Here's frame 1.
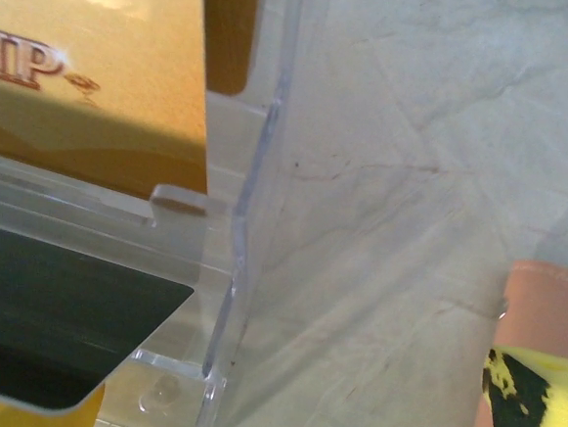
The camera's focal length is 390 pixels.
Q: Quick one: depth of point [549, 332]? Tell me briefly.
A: It's roughly 0.107 m from the lens.
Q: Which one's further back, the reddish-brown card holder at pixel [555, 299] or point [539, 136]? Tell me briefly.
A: Point [539, 136] is farther.
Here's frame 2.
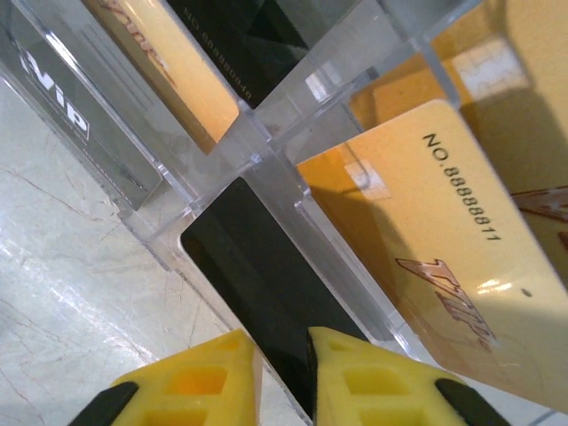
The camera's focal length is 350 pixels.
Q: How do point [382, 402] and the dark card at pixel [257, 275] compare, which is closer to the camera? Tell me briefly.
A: Should be point [382, 402].
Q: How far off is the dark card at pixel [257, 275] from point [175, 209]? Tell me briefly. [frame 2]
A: Around 0.069 m.
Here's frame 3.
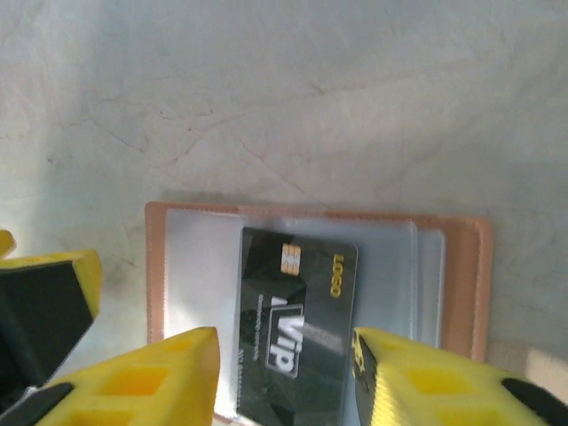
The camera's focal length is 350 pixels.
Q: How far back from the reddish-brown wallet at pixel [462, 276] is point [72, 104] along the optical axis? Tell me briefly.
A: The gap is 0.121 m.
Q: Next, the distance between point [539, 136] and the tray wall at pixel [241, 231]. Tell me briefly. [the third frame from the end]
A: It's about 0.115 m.
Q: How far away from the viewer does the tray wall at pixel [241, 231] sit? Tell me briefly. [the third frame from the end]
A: 0.128 m or so.
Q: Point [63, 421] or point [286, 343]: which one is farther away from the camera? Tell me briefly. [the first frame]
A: I'd go with point [286, 343].
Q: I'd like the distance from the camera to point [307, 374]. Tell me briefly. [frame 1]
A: The depth is 0.116 m.
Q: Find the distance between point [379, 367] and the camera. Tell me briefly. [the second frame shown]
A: It's roughly 0.071 m from the lens.
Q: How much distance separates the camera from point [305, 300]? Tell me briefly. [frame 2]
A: Point [305, 300] sits about 0.093 m away.
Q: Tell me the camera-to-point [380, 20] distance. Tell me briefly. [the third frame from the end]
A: It's roughly 0.154 m from the lens.
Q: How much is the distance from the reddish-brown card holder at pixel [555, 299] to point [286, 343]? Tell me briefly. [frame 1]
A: About 0.080 m.
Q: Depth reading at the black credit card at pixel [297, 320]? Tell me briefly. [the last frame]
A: 0.148 m or so.
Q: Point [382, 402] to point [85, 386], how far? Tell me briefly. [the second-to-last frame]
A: Straight line: 0.146 m.
